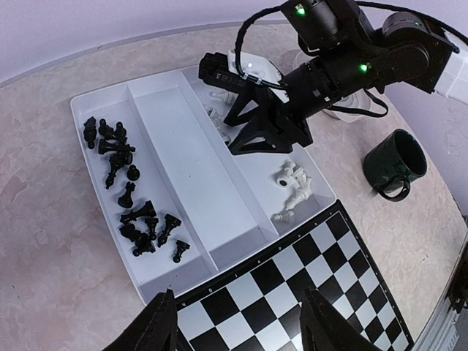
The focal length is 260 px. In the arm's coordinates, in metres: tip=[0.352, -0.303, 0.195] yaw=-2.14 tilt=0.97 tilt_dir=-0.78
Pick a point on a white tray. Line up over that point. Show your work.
White tray: pixel (224, 197)
Going straight down, the gripper lands at: (188, 301)
Error right in the image ≈ 0.042 m
Error up in the image ≈ 0.125 m
Image right, in the arm's axes = (cos(yaw), sin(yaw)) = (cos(-2.14), sin(-2.14)) = (-0.539, -0.842)
Image up, in the arm's axes = (-sin(yaw), cos(yaw)) = (0.842, -0.539)
Move = error right × image right + error up × image up = 0.042 × (-0.539, -0.842) + 0.125 × (0.842, -0.539) = (0.083, -0.103) m
Target = tip + move = (0.352, -0.303) + (0.083, -0.103) = (0.435, -0.406) m
Length of the move = √(0.083² + (-0.103)²) = 0.132 m
Lined up already (within 0.02 m)? 0.132 ≥ 0.02, so no
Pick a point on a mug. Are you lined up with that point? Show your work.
Mug: pixel (397, 162)
Going straight down, the gripper lands at: (188, 301)
Error right in the image ≈ 0.294 m
Error up in the image ≈ 0.175 m
Image right, in the arm's axes = (cos(yaw), sin(yaw)) = (cos(-2.14), sin(-2.14)) = (-0.539, -0.842)
Image up, in the arm's axes = (-sin(yaw), cos(yaw)) = (0.842, -0.539)
Move = error right × image right + error up × image up = 0.294 × (-0.539, -0.842) + 0.175 × (0.842, -0.539) = (-0.011, -0.342) m
Target = tip + move = (0.352, -0.303) + (-0.011, -0.342) = (0.341, -0.645) m
Length of the move = √((-0.011)² + (-0.342)²) = 0.342 m
Lined up (within 0.02 m)? 0.342 ≥ 0.02, so no
